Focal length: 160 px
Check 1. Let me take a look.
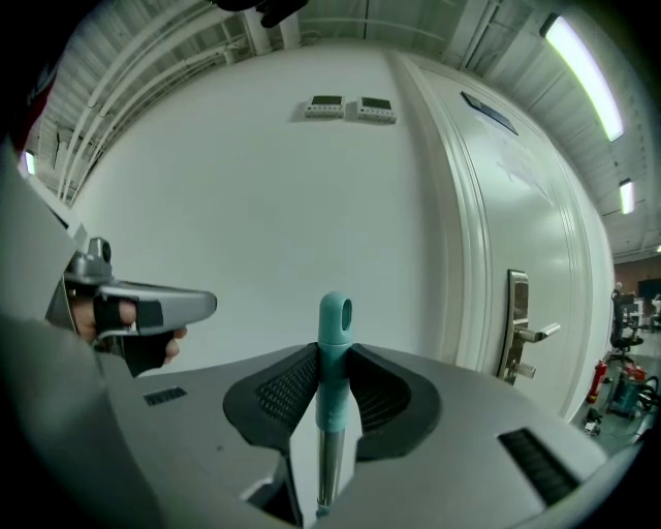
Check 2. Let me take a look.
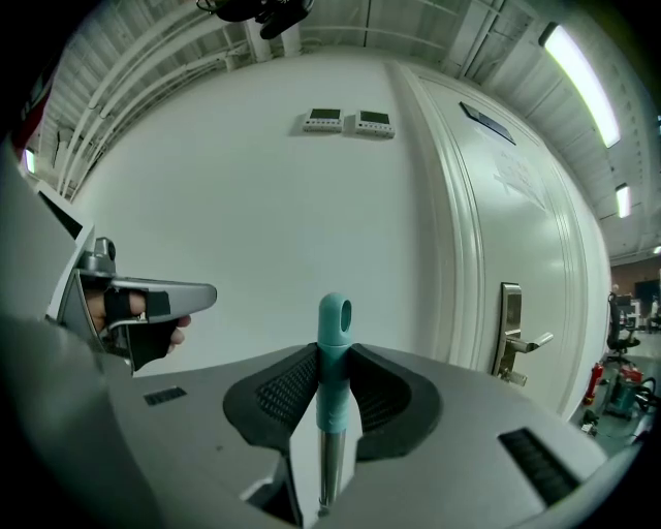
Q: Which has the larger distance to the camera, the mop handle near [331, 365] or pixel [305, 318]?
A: pixel [305, 318]
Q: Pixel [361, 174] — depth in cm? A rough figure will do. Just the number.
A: 26
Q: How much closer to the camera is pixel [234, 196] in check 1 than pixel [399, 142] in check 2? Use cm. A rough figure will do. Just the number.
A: 4
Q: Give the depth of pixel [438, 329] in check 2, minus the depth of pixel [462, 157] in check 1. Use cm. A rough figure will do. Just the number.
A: -3
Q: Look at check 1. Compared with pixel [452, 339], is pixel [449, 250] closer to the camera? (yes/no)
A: No
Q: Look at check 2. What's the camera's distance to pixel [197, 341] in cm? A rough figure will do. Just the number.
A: 21
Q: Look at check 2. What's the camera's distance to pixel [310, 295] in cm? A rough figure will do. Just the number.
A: 23
